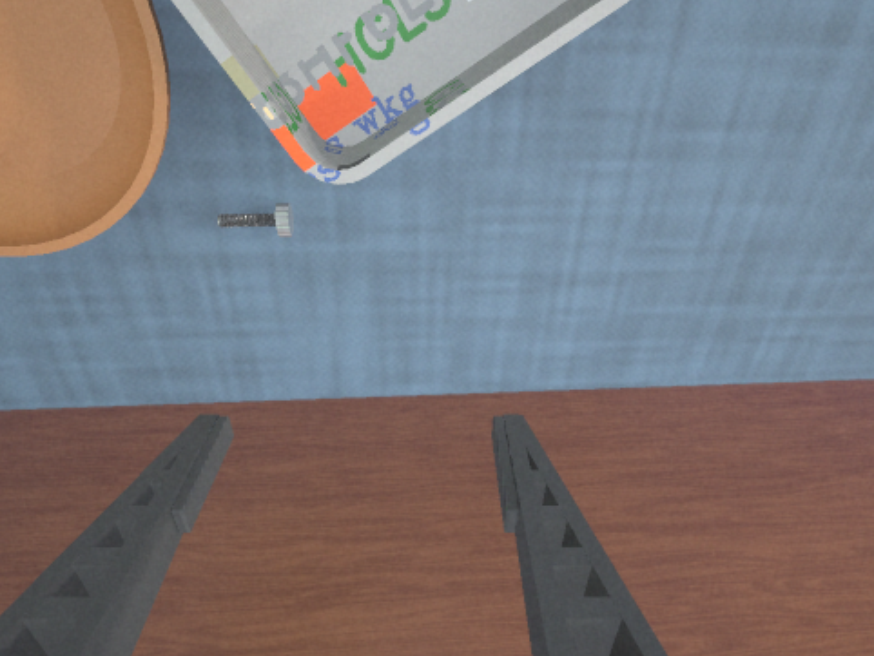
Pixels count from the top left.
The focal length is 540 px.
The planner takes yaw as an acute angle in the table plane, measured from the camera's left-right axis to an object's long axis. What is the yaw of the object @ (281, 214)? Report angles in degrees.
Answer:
1 degree
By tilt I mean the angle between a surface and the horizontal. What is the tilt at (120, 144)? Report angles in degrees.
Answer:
33 degrees
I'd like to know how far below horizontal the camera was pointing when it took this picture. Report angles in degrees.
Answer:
58 degrees
